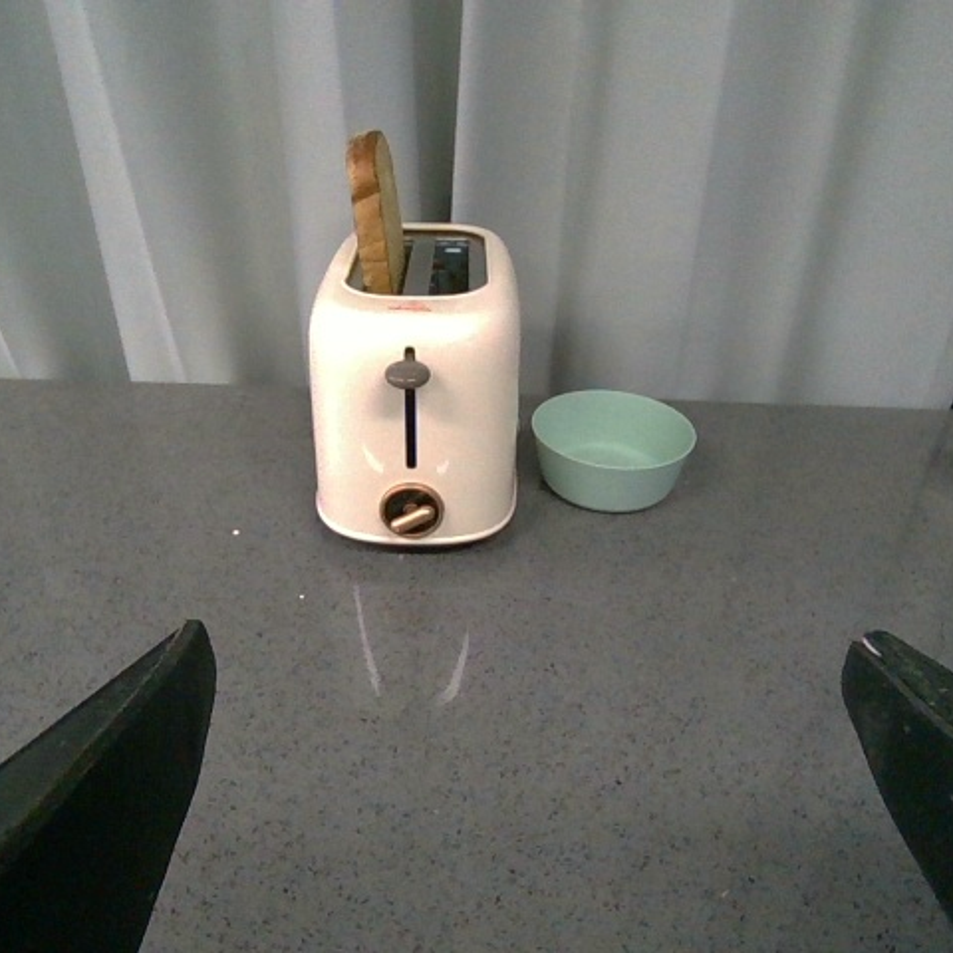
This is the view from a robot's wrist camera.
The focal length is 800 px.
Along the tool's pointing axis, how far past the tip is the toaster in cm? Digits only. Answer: 33.0
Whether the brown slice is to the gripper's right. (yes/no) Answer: No.
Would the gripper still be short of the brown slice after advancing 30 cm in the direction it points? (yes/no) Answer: Yes.
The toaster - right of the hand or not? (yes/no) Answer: No.
